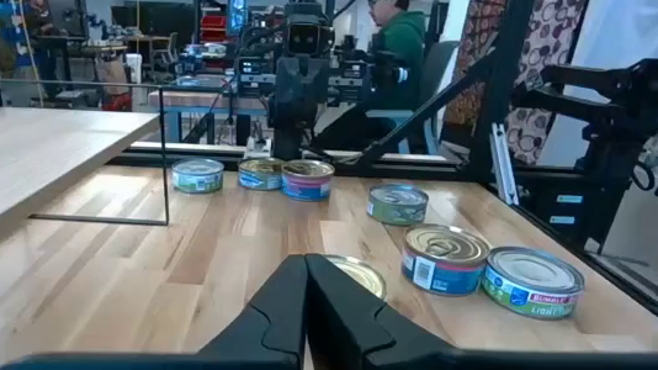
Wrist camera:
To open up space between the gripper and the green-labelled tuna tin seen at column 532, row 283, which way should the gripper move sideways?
left
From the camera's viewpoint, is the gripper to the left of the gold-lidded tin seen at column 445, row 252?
Yes.
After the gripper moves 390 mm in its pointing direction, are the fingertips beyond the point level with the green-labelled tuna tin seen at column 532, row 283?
Yes.
